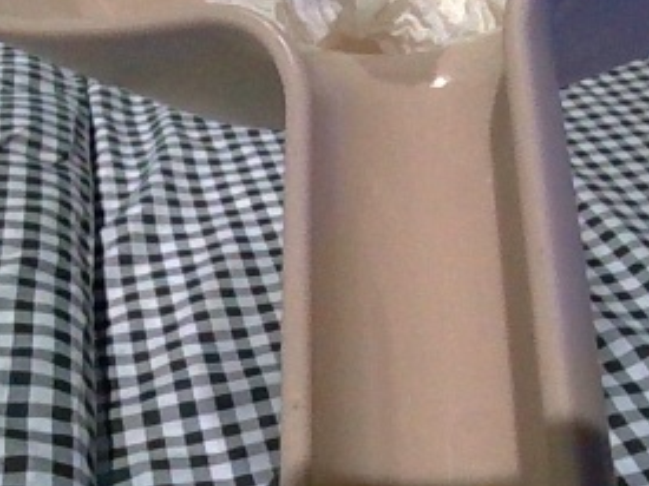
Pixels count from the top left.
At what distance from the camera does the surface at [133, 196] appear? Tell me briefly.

The surface at [133, 196] sits 74.2 cm from the camera.

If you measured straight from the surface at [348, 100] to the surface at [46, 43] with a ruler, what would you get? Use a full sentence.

The surface at [348, 100] and the surface at [46, 43] sit about 4.3 cm from each other.

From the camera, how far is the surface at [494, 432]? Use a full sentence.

From the look of it, the surface at [494, 432] is 8.8 cm from the camera.

